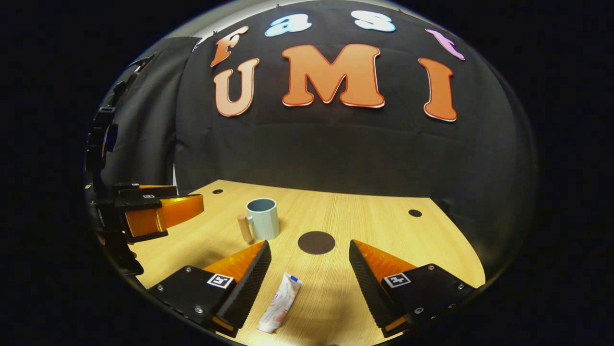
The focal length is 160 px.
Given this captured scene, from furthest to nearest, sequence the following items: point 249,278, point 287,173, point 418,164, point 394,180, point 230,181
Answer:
point 230,181, point 287,173, point 394,180, point 418,164, point 249,278

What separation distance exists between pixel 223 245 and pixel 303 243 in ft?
0.701

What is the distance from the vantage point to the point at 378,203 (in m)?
0.523

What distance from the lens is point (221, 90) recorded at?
55.5 centimetres

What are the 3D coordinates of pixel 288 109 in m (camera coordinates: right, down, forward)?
(-0.078, -0.286, 0.519)

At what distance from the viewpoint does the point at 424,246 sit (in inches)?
10.80

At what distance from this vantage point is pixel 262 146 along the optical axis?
2.076ft

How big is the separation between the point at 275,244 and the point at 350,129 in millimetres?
462

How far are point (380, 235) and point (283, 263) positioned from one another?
26.0cm

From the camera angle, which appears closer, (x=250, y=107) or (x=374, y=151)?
(x=374, y=151)

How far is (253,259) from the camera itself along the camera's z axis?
10.4cm

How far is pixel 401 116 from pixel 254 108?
560 millimetres

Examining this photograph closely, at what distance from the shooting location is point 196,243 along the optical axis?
0.998ft

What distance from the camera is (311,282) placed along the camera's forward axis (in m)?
0.228

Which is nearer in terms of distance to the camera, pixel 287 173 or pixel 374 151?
pixel 374 151

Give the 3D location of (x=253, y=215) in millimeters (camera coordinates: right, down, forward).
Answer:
(-128, 98, 327)

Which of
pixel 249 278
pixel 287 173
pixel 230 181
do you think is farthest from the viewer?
pixel 230 181

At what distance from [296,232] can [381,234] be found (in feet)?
0.758

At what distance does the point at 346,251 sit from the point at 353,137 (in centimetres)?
40.4

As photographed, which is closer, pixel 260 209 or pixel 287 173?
pixel 260 209

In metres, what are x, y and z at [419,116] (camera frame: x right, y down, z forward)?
(0.374, -0.232, 0.380)

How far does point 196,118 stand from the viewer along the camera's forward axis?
642 mm

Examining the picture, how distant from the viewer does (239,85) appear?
1.709 ft
